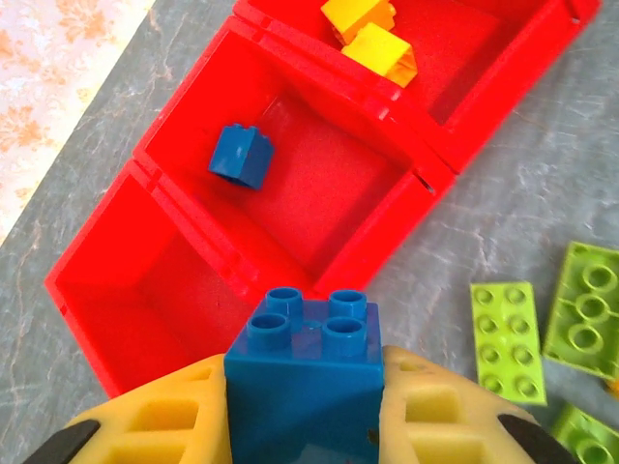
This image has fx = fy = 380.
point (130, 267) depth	32.5 cm.
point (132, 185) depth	27.5 cm.
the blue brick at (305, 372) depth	7.1 cm.
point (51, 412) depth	36.9 cm.
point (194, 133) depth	28.4 cm.
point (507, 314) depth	21.0 cm.
